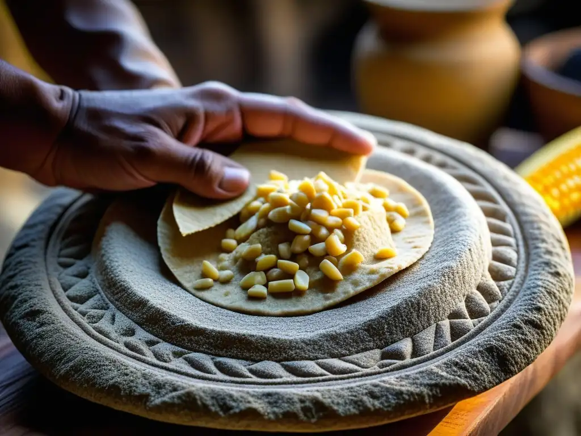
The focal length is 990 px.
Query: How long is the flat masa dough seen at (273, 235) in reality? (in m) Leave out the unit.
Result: 0.148
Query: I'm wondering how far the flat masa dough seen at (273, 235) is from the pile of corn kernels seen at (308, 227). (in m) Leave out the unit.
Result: 0.022
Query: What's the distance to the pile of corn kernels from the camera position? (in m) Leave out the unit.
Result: 0.555
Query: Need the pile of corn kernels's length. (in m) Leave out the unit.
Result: 0.120
